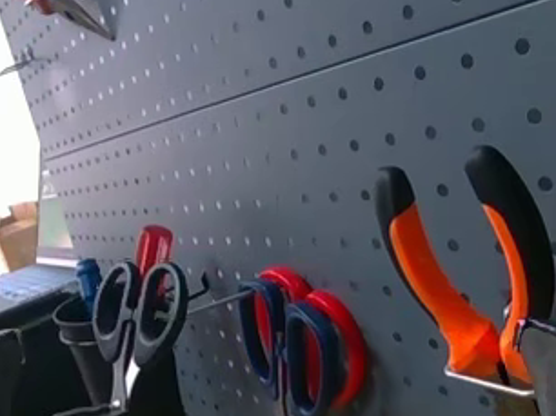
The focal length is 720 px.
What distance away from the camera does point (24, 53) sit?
687mm

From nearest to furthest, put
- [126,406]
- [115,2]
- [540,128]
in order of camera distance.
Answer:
[540,128] < [126,406] < [115,2]

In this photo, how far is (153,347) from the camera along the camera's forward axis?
370 mm

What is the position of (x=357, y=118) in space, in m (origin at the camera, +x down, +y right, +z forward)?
(-0.038, 0.034, 0.329)

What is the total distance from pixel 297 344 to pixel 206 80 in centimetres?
16.1

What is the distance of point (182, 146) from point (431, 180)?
8.39 inches

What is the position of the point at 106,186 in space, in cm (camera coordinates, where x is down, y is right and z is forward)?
(-1.9, -14.9, 61.7)

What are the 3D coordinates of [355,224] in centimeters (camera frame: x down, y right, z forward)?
(0.9, 3.6, 35.0)

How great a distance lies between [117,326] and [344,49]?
0.701ft

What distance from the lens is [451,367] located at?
27.0 centimetres

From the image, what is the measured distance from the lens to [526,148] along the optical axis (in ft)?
0.864

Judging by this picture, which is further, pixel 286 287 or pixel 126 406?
pixel 286 287

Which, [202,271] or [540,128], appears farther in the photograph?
[202,271]

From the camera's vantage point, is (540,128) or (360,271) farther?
(360,271)

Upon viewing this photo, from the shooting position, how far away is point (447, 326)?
26.3 cm

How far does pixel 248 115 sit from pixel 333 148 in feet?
0.228

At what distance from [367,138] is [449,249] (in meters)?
0.061

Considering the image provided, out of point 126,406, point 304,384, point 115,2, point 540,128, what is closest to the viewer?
point 540,128

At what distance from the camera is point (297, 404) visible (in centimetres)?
39.6

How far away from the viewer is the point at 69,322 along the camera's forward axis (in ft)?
1.605

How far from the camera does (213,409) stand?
56.7cm

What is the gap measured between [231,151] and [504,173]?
0.718 feet

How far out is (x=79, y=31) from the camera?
561 millimetres
